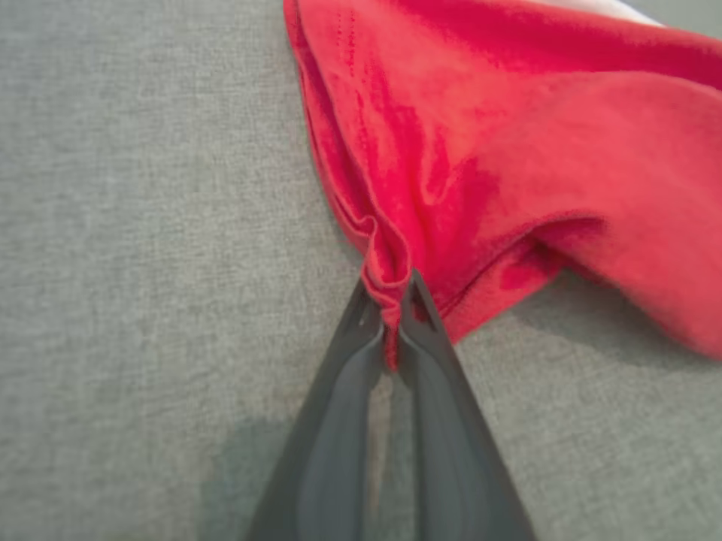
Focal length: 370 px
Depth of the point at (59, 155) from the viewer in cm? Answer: 10.4
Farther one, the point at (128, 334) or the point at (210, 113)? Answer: point at (210, 113)
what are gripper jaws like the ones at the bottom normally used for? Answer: grabbing and holding things
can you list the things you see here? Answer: red fabric, gripper jaws, grey woven-looking surface
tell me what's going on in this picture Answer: a dark gripper is pinching the corner of some red fabric above a grey textured surface.
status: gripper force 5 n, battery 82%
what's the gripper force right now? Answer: 5 n
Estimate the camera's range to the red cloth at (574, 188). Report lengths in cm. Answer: 8.8
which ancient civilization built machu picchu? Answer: the inca built machu picchu in the 15th century.
